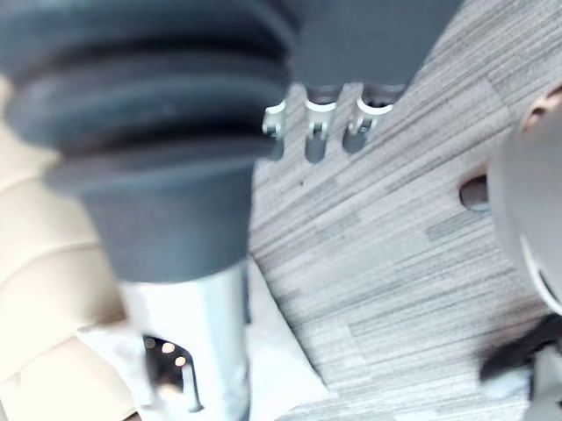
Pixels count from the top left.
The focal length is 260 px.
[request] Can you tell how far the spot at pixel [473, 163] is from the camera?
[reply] Around 0.472 m.
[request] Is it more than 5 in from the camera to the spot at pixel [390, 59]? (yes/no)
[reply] No.
